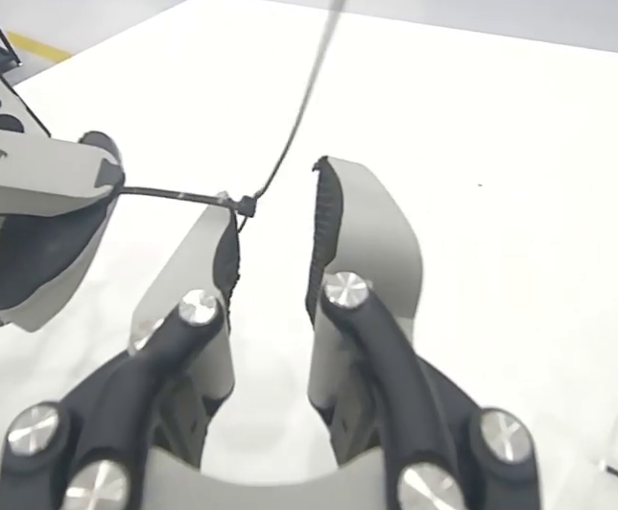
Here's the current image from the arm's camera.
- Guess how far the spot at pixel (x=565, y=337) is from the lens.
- Approximately 24.0 cm.
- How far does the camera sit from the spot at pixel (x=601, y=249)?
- Approximately 27.0 cm.
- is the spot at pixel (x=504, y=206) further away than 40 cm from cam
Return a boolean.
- False
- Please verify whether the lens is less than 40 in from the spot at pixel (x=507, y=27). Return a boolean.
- False
